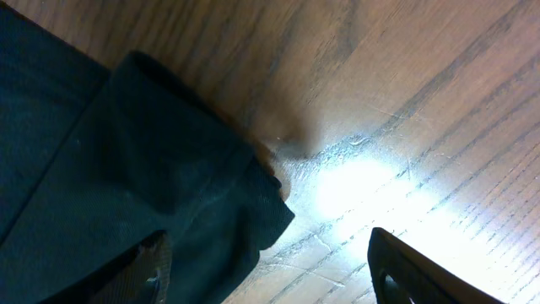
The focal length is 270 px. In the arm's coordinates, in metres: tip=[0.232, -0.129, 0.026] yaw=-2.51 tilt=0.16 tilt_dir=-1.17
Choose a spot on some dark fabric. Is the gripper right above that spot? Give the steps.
Dark fabric: at (154, 170)
Where the gripper would land: (264, 201)
Gap right in the picture ≈ -0.050 m
Gap up in the picture ≈ 0.017 m
Picture right, in the arm's axes = (cos(yaw), sin(yaw)) = (cos(-2.51), sin(-2.51)) = (-0.807, -0.590)
Picture up, in the arm's axes = (-sin(yaw), cos(yaw)) = (0.590, -0.807)
Move = gap right × picture right + gap up × picture up = -0.050 × (-0.807, -0.590) + 0.017 × (0.590, -0.807) = (0.050, 0.016) m
Target = tip + move = (0.232, -0.129) + (0.050, 0.016) = (0.282, -0.113) m
Length of the move = √(0.050² + 0.016²) = 0.052 m
Lined up (within 0.02 m)? 0.052 ≥ 0.02, so no
